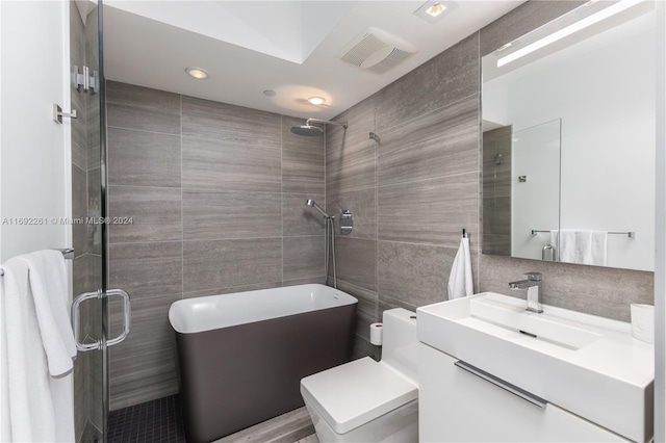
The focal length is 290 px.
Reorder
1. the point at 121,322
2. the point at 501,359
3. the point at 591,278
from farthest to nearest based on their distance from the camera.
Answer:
the point at 121,322
the point at 591,278
the point at 501,359

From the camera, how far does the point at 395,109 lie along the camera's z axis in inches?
86.6

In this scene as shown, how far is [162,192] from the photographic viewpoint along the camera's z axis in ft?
7.73

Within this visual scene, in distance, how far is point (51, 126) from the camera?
3.60 feet

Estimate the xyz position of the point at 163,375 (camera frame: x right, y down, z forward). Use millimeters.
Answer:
(-1379, 1260, 2352)

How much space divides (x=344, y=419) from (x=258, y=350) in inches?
32.5

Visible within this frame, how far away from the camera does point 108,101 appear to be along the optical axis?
2.19 meters

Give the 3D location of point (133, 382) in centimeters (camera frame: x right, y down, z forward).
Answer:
(-155, 125, 225)

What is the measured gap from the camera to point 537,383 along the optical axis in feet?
3.01

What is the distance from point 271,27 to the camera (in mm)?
1848

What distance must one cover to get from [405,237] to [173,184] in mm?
1924

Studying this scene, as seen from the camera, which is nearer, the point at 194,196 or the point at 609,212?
the point at 609,212

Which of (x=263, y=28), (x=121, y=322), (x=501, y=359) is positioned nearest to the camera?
(x=501, y=359)

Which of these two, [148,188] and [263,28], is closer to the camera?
[263,28]

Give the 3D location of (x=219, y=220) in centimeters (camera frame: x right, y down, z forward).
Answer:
(-102, 0, 258)

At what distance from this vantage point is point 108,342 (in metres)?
1.12

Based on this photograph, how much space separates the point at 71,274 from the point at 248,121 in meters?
1.94

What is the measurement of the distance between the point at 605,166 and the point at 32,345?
1.99 m

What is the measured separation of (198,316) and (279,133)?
1827 millimetres

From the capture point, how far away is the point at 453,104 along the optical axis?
1.76m

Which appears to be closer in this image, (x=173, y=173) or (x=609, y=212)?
(x=609, y=212)

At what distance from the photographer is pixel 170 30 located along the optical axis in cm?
159

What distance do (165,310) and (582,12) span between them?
3.12 metres
